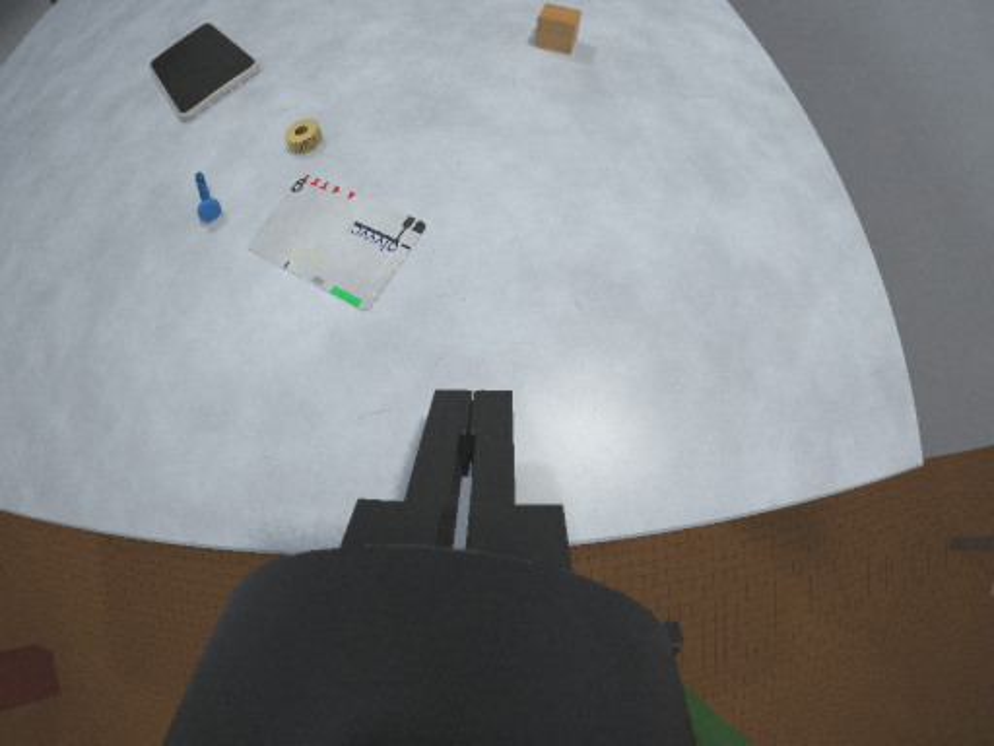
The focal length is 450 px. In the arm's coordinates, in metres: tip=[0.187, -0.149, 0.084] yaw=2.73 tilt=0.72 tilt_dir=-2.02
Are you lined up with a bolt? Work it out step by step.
Bolt: at (208, 206)
Going straight down, the gripper lands at: (476, 423)
Error right in the image ≈ -0.154 m
Error up in the image ≈ 0.113 m
Image right, in the arm's axes = (cos(yaw), sin(yaw)) = (cos(2.73), sin(2.73)) = (-0.916, 0.400)
Image up, in the arm's axes = (-sin(yaw), cos(yaw)) = (-0.400, -0.916)
Move = error right × image right + error up × image up = -0.154 × (-0.916, 0.400) + 0.113 × (-0.400, -0.916) = (0.096, -0.165) m
New position = tip + move = (0.187, -0.149) + (0.096, -0.165) = (0.283, -0.314) m
Length of the move = √(0.096² + (-0.165)²) = 0.191 m
Lined up (within 0.02 m)? 0.191 ≥ 0.02, so no
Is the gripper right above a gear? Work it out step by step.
Gear: at (303, 136)
Going straight down, the gripper lands at: (476, 423)
Error right in the image ≈ -0.104 m
Error up in the image ≈ 0.159 m
Image right, in the arm's axes = (cos(yaw), sin(yaw)) = (cos(2.73), sin(2.73)) = (-0.916, 0.400)
Image up, in the arm's axes = (-sin(yaw), cos(yaw)) = (-0.400, -0.916)
Move = error right × image right + error up × image up = -0.104 × (-0.916, 0.400) + 0.159 × (-0.400, -0.916) = (0.032, -0.187) m
New position = tip + move = (0.187, -0.149) + (0.032, -0.187) = (0.219, -0.336) m
Length of the move = √(0.032² + (-0.187)²) = 0.190 m
Lined up (within 0.02 m)? 0.190 ≥ 0.02, so no
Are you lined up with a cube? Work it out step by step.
Cube: at (558, 28)
Going straight down, the gripper lands at: (476, 423)
Error right in the image ≈ 0.047 m
Error up in the image ≈ 0.253 m
Image right, in the arm's axes = (cos(yaw), sin(yaw)) = (cos(2.73), sin(2.73)) = (-0.916, 0.400)
Image up, in the arm's axes = (-sin(yaw), cos(yaw)) = (-0.400, -0.916)
Move = error right × image right + error up × image up = 0.047 × (-0.916, 0.400) + 0.253 × (-0.400, -0.916) = (-0.144, -0.213) m
New position = tip + move = (0.187, -0.149) + (-0.144, -0.213) = (0.043, -0.362) m
Length of the move = √((-0.144)² + (-0.213)²) = 0.257 m
Lined up (within 0.02 m)? 0.257 ≥ 0.02, so no
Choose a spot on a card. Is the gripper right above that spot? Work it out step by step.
Card: at (336, 239)
Going straight down, the gripper lands at: (476, 423)
Error right in the image ≈ -0.072 m
Error up in the image ≈ 0.090 m
Image right, in the arm's axes = (cos(yaw), sin(yaw)) = (cos(2.73), sin(2.73)) = (-0.916, 0.400)
Image up, in the arm's axes = (-sin(yaw), cos(yaw)) = (-0.400, -0.916)
Move = error right × image right + error up × image up = -0.072 × (-0.916, 0.400) + 0.090 × (-0.400, -0.916) = (0.030, -0.111) m
New position = tip + move = (0.187, -0.149) + (0.030, -0.111) = (0.217, -0.260) m
Length of the move = √(0.030² + (-0.111)²) = 0.115 m
Lined up (within 0.02 m)? 0.115 ≥ 0.02, so no
